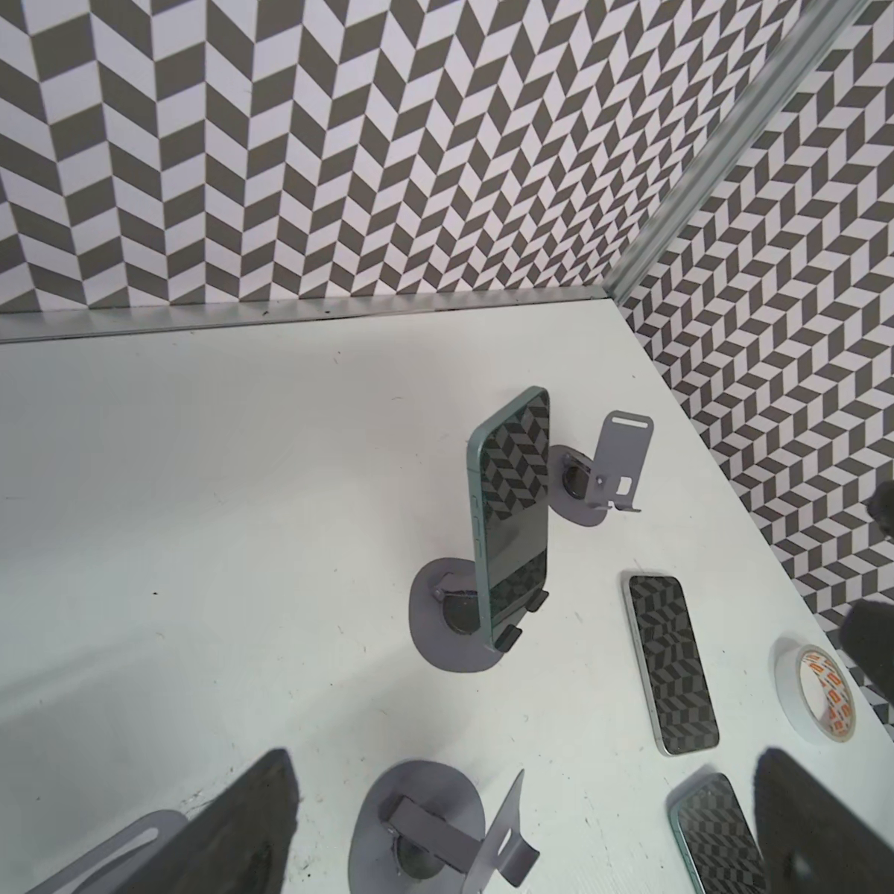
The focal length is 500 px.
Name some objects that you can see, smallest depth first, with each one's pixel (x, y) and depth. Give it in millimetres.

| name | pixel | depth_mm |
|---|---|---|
| teal smartphone | [507, 454] | 265 |
| gray phone stand | [419, 828] | 282 |
| gray phone stand | [445, 626] | 373 |
| black smartphone | [720, 852] | 392 |
| black smartphone | [684, 720] | 431 |
| gray phone stand | [588, 488] | 455 |
| white tape roll | [813, 693] | 527 |

